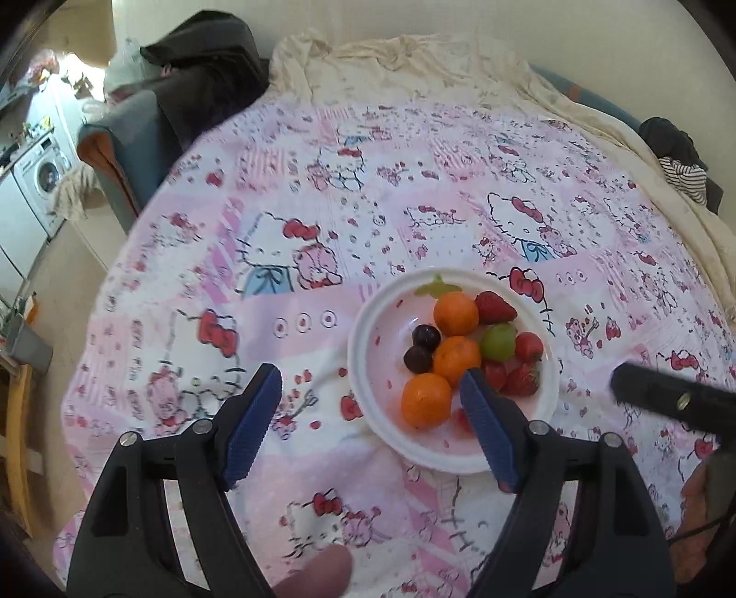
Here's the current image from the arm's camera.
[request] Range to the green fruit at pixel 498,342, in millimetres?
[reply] Approximately 216 millimetres.
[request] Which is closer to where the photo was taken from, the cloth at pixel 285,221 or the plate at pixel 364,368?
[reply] The plate.
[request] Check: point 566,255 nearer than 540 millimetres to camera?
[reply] Yes.
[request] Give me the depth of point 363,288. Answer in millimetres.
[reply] Approximately 272 millimetres.
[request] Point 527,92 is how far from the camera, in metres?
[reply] Approximately 0.851 metres.
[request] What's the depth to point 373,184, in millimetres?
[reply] Approximately 388 millimetres.
